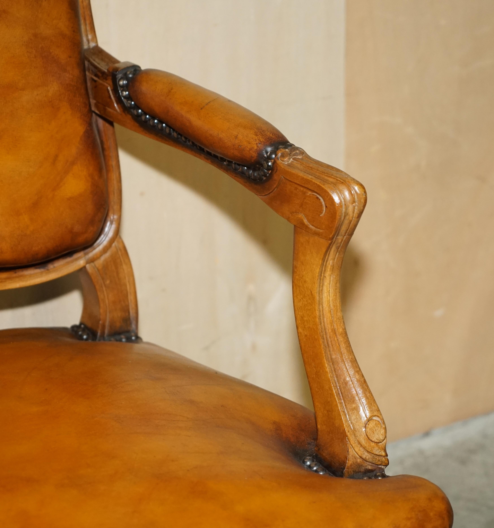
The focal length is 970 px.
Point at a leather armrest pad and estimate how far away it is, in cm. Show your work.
Pixel: (205, 116)
Edges: (131, 80), (284, 143)
Size in the image = sqrt((284 - 131)**2 + (143 - 80)**2) = 165 px
True size ~ 13.2 cm
Depth = focal length * true size / size in the image = 970 * 13.2 / 165 = 77.6 cm
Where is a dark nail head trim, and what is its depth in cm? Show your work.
Pixel: (182, 139)
Edges: (114, 88), (269, 174)
Size in the image = sqrt((269 - 114)**2 + (174 - 88)**2) = 177 px
True size ~ 14.9 cm
Depth = focal length * true size / size in the image = 970 * 14.9 / 177 = 81.7 cm
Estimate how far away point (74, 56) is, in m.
0.86
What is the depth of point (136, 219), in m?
1.15
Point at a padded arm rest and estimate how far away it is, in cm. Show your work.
Pixel: (288, 197)
Edges: (95, 45), (386, 463)
Size in the image = sqrt((386 - 95)**2 + (463 - 45)**2) = 509 px
True size ~ 38.7 cm
Depth = focal length * true size / size in the image = 970 * 38.7 / 509 = 73.8 cm
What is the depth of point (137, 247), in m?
1.17
